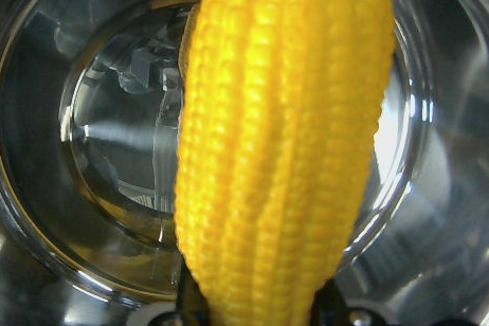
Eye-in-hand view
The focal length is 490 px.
What left-right shift would put the TCP in line with the corn at <292, 39>?
0.2 inches to the right

the depth at the corn at <292, 39>?
4.3 inches

